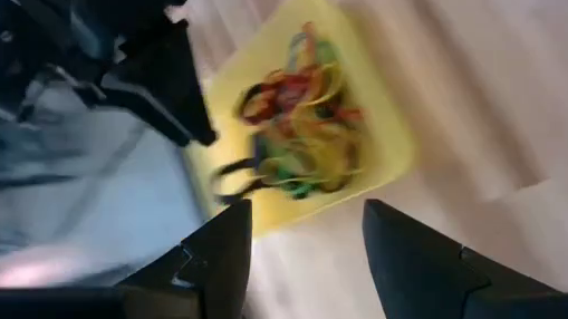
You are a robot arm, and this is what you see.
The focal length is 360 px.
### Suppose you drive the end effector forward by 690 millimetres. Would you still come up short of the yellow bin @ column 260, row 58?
no

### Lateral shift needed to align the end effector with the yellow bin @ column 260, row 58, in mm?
Roughly 35 millimetres to the left.

